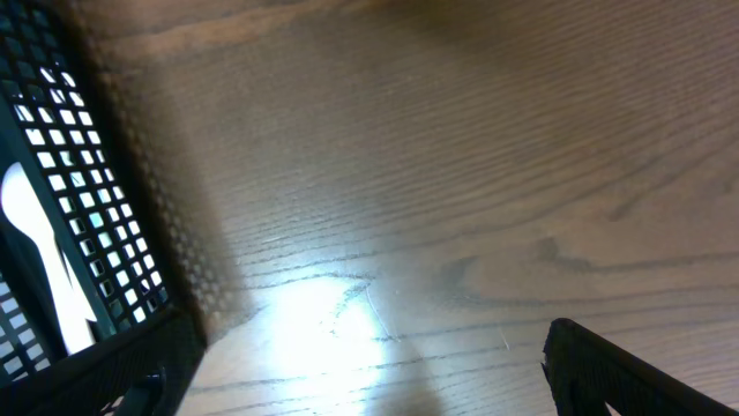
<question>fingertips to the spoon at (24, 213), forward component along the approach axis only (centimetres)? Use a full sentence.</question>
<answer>Along where the gripper points, the separation between its tips and the spoon at (24, 213) is 15.8cm.</answer>
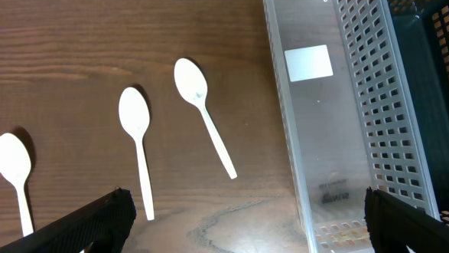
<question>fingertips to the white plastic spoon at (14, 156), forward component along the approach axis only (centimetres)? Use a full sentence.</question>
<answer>Along where the gripper points, the separation between its tips and the white plastic spoon at (14, 156) is 18.3cm.</answer>
